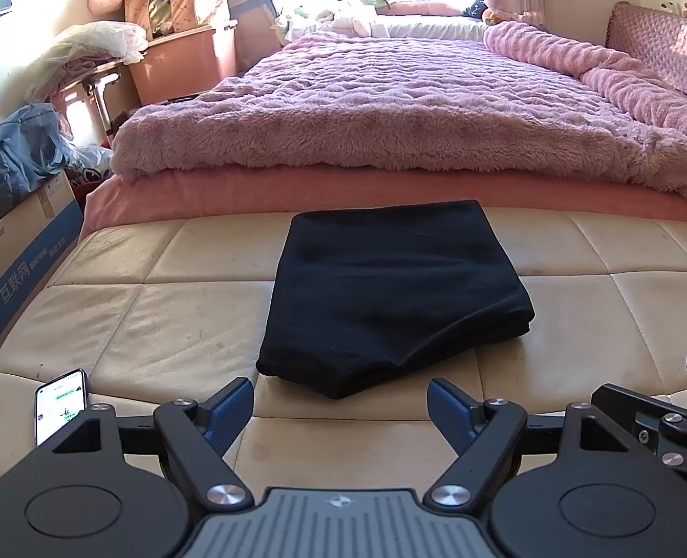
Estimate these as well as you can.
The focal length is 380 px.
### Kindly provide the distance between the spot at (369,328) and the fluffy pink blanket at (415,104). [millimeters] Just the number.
402

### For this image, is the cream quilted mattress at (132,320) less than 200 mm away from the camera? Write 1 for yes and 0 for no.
0

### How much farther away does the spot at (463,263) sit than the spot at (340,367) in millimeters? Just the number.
81

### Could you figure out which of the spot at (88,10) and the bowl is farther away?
No bowl in this image

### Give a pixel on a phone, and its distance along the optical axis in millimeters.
(60,404), 280 mm

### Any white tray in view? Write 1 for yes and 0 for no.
0

